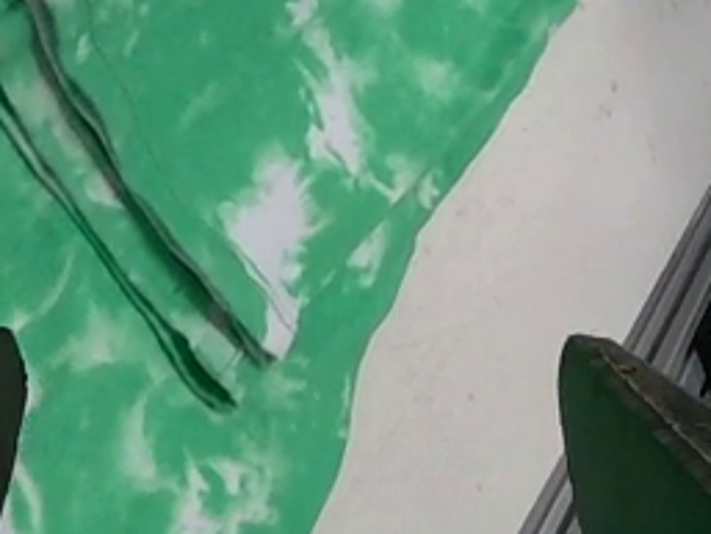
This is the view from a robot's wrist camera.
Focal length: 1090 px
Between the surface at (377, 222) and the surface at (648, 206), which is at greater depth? the surface at (648, 206)
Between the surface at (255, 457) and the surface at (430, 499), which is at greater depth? the surface at (430, 499)
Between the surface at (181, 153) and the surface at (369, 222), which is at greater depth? the surface at (369, 222)
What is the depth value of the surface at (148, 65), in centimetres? 30.5 centimetres
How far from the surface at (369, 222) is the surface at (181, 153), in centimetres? 7.8 centimetres
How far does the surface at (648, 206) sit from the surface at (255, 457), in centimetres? 34.5 centimetres
